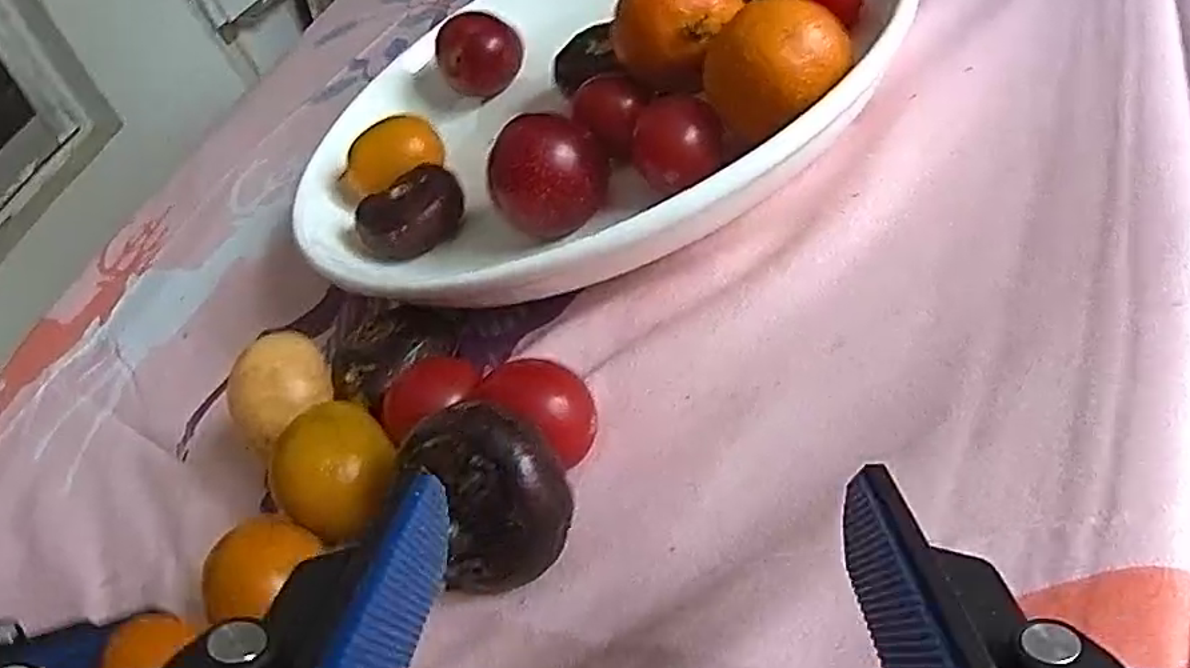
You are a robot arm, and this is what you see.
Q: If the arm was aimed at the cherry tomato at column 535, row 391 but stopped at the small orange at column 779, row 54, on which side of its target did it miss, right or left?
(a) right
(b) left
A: a
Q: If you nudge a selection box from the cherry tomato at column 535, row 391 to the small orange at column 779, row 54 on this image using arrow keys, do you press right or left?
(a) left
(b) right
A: b
